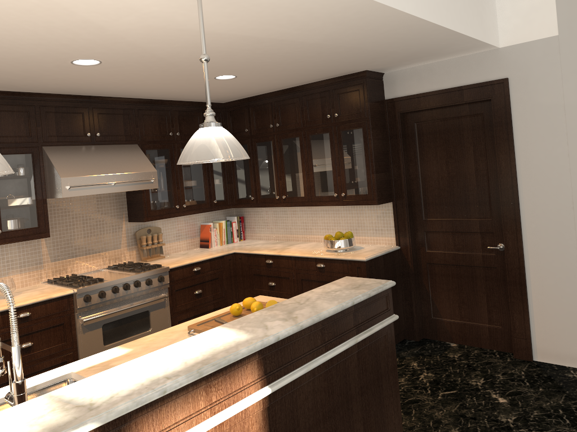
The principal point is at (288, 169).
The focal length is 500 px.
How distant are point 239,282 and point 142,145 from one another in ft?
5.91

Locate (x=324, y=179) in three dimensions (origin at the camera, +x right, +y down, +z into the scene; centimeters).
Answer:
(36, 11, 500)

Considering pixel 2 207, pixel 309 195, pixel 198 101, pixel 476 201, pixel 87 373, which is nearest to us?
pixel 87 373

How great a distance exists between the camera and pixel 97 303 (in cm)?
421

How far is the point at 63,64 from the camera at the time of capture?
3384mm

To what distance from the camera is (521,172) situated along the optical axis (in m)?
4.06

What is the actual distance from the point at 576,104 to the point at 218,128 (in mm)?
2989

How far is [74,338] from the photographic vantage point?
4093mm

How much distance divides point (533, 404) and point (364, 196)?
6.92ft

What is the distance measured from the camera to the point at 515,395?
11.6 feet

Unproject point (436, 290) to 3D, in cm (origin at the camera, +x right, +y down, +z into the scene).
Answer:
(140, 115, 470)

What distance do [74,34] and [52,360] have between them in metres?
2.67

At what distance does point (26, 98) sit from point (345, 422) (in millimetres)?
3609

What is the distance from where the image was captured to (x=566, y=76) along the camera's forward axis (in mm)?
3803

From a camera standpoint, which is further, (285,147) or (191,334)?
(285,147)

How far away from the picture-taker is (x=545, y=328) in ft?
13.1

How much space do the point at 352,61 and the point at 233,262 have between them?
2587 mm

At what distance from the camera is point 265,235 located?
599 cm

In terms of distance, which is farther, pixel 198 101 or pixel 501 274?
pixel 198 101

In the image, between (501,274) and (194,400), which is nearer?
(194,400)

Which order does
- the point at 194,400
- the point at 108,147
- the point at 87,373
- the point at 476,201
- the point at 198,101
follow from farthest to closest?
the point at 198,101 > the point at 108,147 > the point at 476,201 > the point at 87,373 > the point at 194,400

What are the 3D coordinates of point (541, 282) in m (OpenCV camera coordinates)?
(2.04, 0.92, 4.01)

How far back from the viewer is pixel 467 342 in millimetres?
4518
